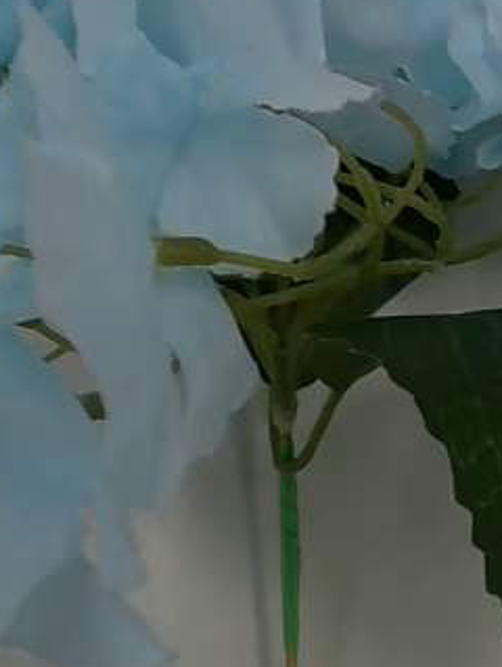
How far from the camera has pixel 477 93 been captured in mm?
138

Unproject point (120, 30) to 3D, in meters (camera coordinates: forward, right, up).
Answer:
(0.115, -0.018, 0.040)

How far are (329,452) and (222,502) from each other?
0.087ft

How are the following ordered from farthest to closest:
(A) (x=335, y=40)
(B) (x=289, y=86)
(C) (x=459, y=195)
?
1. (C) (x=459, y=195)
2. (A) (x=335, y=40)
3. (B) (x=289, y=86)

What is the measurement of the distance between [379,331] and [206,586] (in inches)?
3.85

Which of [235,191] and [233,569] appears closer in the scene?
[235,191]

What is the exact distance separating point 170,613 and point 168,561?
1.3cm

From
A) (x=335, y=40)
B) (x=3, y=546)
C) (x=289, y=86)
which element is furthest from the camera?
(x=335, y=40)

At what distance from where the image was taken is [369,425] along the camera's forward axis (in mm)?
186

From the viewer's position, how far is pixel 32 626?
0.286ft

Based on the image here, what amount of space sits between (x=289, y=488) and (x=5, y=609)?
3.51 inches

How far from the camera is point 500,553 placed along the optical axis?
0.296ft

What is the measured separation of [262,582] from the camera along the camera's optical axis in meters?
0.19

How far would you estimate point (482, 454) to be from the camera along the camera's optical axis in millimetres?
94

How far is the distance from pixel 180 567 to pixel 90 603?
0.323ft

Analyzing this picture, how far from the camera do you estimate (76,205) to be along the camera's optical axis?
0.08 meters

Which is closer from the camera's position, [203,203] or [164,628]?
[203,203]

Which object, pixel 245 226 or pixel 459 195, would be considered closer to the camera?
pixel 245 226

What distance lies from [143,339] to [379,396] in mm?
112

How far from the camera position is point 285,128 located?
108 mm

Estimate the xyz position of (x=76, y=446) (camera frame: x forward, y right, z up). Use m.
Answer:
(0.087, -0.019, -0.012)

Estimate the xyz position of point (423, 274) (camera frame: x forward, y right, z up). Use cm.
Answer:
(18.6, 3.7, 1.2)

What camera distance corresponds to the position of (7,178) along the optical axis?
11.6 centimetres
